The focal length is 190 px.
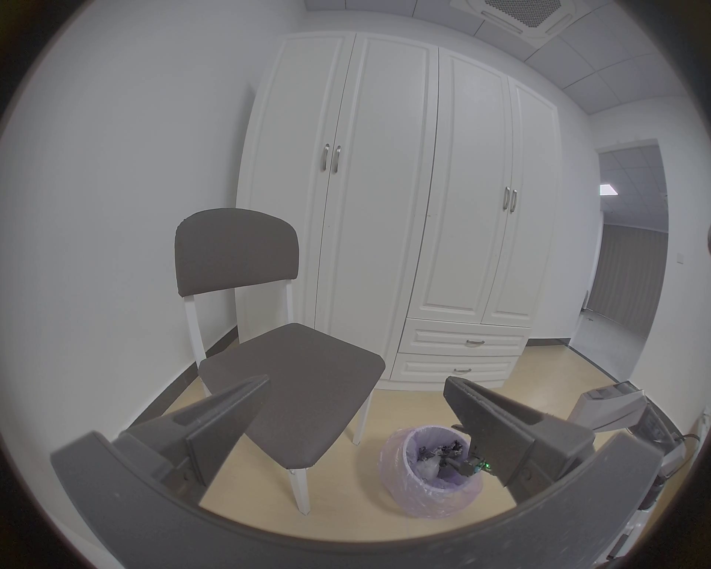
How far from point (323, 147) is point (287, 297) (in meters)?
0.593

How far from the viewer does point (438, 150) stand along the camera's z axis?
25.12 inches

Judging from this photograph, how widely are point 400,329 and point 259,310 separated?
65.5 centimetres

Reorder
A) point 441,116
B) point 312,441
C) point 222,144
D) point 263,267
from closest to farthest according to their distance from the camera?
point 312,441 → point 263,267 → point 441,116 → point 222,144

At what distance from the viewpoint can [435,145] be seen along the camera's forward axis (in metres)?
0.633

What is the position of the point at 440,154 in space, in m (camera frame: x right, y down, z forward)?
(0.348, -0.530, 0.642)

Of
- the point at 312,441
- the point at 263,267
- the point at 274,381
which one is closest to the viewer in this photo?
the point at 312,441

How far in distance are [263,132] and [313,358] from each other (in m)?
0.889

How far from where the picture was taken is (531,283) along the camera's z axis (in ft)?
2.556

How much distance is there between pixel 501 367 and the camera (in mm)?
913

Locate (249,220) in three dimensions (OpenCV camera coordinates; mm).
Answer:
(-283, -175, 464)

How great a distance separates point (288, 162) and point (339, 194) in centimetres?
25.0

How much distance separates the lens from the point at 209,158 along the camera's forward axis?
67.0 cm

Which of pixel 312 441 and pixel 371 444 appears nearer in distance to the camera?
pixel 312 441

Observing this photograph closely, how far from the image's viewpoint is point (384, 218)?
0.720 metres

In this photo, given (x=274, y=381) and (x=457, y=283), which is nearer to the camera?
(x=274, y=381)

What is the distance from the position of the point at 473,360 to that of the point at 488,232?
0.663 m

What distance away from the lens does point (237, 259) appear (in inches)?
17.54

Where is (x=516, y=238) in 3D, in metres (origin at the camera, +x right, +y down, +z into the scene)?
(0.765, -0.221, 0.724)

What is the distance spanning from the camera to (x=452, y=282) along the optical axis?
0.787 meters

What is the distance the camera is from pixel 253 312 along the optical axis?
0.831 m

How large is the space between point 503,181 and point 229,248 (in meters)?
1.068
